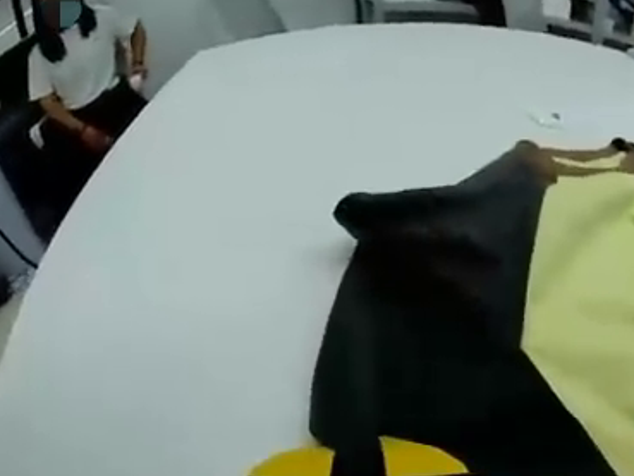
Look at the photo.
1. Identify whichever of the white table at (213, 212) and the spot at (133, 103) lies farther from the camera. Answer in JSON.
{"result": "spot at (133, 103)"}
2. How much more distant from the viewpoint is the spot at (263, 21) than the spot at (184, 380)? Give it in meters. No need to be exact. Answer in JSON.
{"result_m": 1.45}
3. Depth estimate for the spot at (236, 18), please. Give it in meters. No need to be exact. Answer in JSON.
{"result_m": 1.45}
